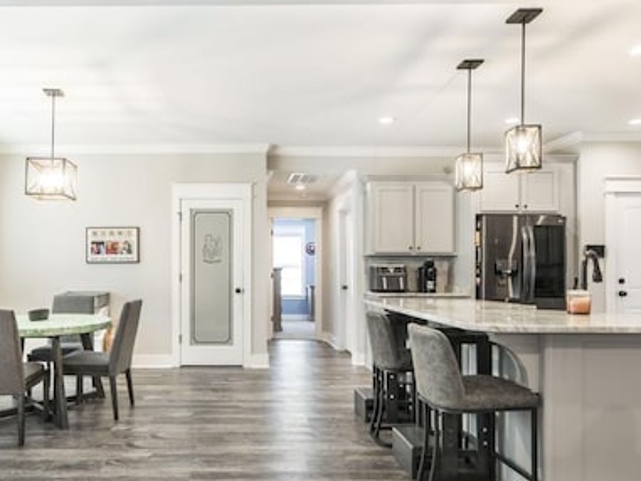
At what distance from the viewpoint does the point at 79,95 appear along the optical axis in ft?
13.3

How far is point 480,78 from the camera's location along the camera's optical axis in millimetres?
4155

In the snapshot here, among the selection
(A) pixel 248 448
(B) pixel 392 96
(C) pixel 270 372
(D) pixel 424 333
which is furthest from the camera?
(C) pixel 270 372

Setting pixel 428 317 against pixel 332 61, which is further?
pixel 332 61

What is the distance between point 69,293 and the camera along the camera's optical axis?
5.30 m

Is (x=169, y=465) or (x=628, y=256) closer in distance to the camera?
(x=169, y=465)

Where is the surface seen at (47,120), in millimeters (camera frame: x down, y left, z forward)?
(-1149, 2595, 4735)

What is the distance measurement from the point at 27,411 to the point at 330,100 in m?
3.49

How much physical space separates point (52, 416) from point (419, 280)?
4208mm

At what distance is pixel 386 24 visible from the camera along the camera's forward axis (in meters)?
3.15

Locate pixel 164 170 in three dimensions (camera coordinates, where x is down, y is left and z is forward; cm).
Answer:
(-80, 180, 586)

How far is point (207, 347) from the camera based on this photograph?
5.87 metres

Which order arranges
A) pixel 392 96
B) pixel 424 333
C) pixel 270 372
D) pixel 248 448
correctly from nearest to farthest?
pixel 424 333
pixel 248 448
pixel 392 96
pixel 270 372

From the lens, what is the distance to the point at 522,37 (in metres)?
3.43

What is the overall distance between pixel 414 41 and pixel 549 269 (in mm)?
3331

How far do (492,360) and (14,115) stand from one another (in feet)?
14.5

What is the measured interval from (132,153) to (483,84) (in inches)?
145

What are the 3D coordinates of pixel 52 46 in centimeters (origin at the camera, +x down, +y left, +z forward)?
(-122, 168, 314)

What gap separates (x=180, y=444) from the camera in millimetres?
3271

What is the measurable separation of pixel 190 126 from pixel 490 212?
331 cm

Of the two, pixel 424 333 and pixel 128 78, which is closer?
pixel 424 333

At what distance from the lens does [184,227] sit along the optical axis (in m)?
5.85

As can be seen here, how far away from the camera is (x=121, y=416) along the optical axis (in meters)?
3.82
